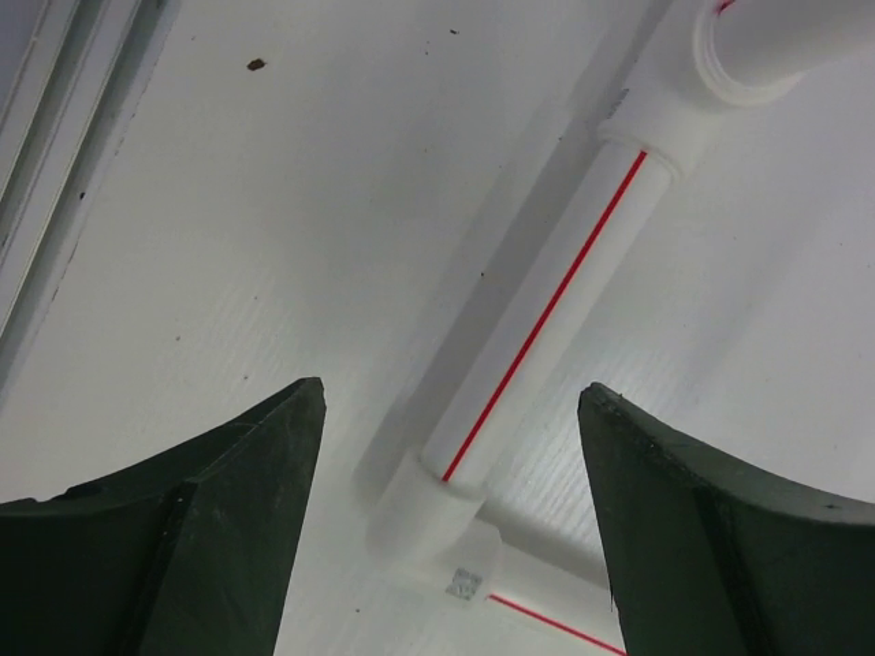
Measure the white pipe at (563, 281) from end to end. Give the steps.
Physical span: about 12.7 cm
Edges: (440, 477), (644, 153)
Span in the image = sqrt((644 - 440)^2 + (477 - 153)^2) = 383 px
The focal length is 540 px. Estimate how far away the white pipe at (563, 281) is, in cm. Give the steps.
Distance from the camera = focal length * physical span / span in the image = 540 * 12.7 / 383 = 17.9 cm
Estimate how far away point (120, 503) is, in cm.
6.6
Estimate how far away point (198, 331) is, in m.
0.203
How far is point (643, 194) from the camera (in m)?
0.172
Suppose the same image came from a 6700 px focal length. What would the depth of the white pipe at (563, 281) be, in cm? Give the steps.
Distance from the camera = focal length * physical span / span in the image = 6700 * 12.7 / 383 = 222.2 cm
